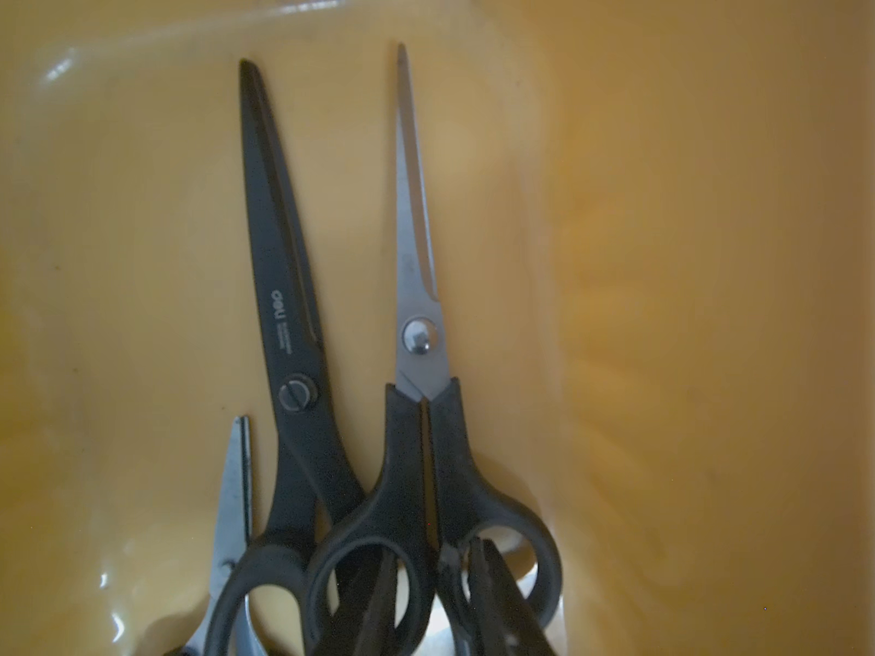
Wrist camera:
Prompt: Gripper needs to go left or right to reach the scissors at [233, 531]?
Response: left

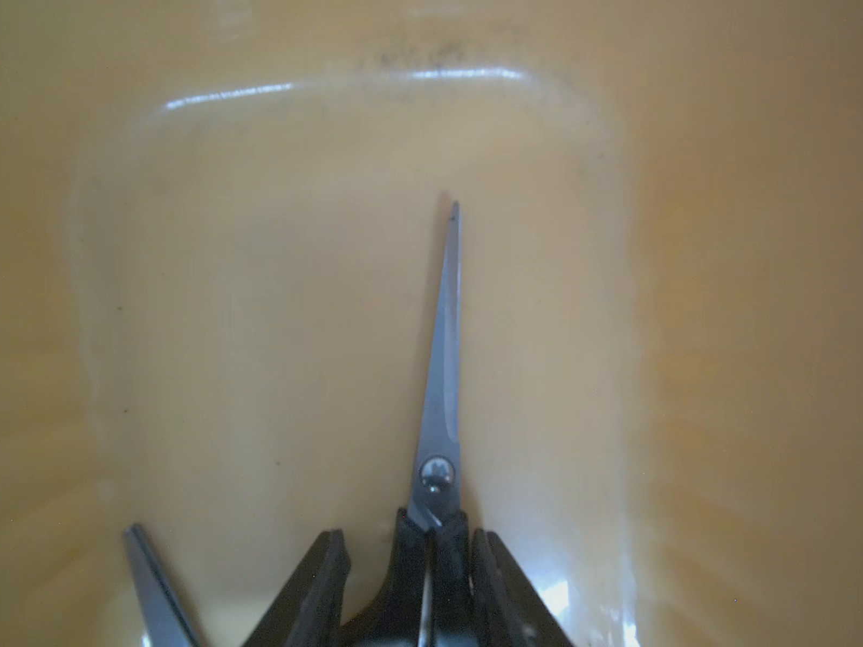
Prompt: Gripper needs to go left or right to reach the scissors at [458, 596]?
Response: right

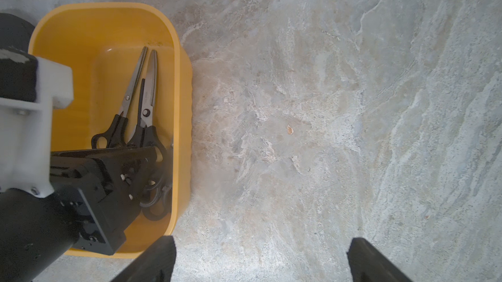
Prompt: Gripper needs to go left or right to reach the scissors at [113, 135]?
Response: left

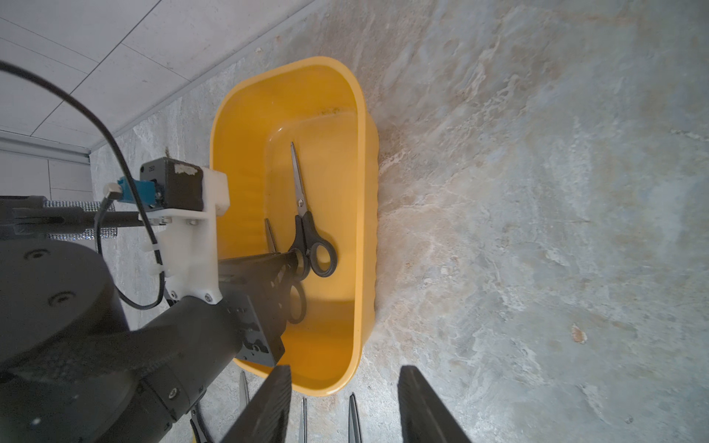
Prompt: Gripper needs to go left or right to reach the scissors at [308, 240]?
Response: left

